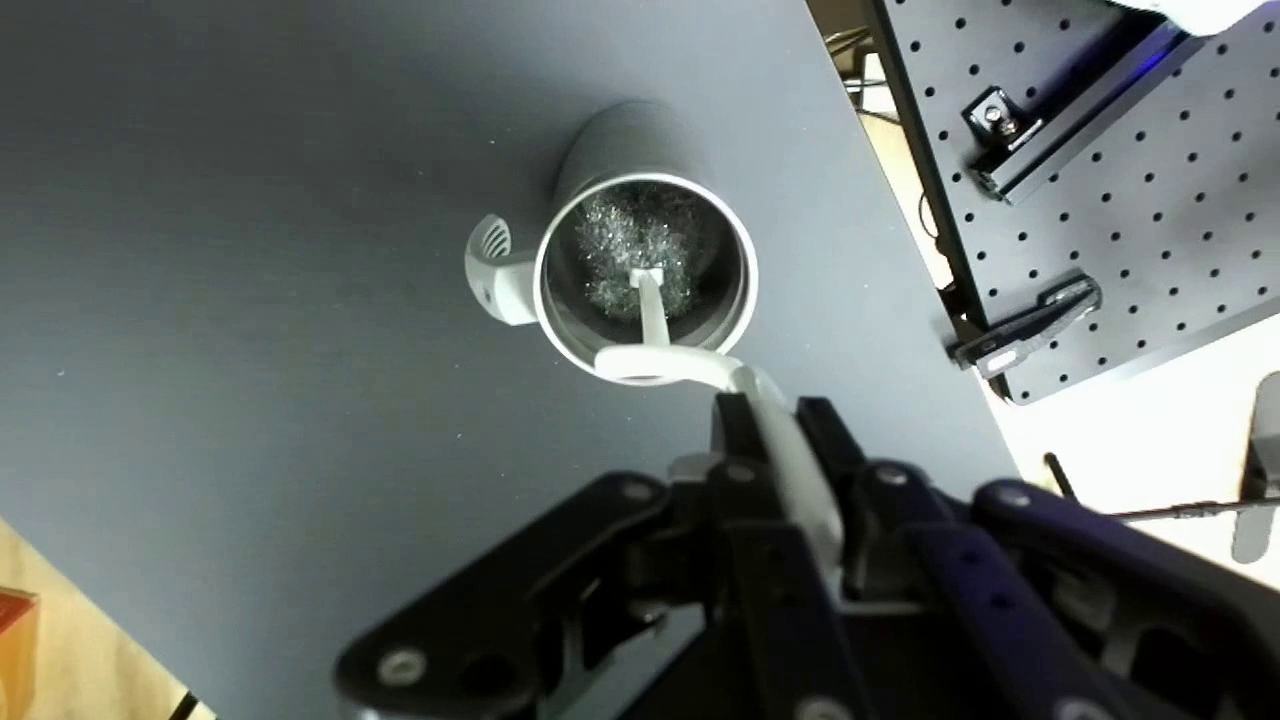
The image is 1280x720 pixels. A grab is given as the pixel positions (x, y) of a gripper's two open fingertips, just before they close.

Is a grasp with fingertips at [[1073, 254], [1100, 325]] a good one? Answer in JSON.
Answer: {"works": false, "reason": "slips"}

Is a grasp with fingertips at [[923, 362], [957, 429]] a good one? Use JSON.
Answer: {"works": false, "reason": "misses"}

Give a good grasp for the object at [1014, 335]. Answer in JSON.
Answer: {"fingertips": [[1012, 289], [1041, 359]]}

